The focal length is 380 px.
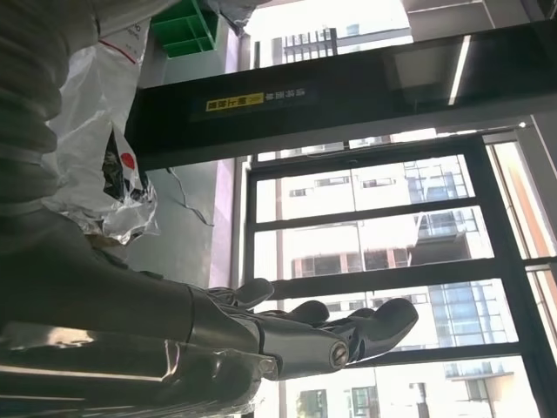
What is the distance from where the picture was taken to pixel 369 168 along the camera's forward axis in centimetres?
318.2

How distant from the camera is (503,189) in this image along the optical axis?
2741mm

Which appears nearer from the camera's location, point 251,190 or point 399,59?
point 399,59

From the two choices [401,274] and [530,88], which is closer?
[530,88]

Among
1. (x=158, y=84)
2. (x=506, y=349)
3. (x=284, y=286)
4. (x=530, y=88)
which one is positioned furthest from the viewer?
(x=284, y=286)

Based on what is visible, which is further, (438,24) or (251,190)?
(251,190)

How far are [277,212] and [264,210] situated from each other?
0.129 metres

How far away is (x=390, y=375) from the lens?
2.417 m

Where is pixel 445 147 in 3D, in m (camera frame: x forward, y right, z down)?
(3.008, 1.391, -0.512)

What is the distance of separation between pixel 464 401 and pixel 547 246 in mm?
1201

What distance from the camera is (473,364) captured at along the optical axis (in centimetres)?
227.0

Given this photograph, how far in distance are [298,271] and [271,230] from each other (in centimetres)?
43.8

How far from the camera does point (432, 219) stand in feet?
9.180

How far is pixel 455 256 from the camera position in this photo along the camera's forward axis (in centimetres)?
261.6

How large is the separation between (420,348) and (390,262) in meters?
0.646

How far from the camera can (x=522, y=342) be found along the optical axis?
221.5cm

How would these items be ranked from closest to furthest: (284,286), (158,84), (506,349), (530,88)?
(530,88)
(158,84)
(506,349)
(284,286)

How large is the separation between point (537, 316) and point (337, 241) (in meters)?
1.466

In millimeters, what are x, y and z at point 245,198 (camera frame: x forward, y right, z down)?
(3276, -271, -85)

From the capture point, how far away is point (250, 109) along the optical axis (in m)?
0.567

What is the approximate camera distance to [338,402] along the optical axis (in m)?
2.450

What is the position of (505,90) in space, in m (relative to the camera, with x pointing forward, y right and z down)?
(0.469, 0.300, -0.158)

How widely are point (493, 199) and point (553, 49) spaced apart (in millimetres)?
2523
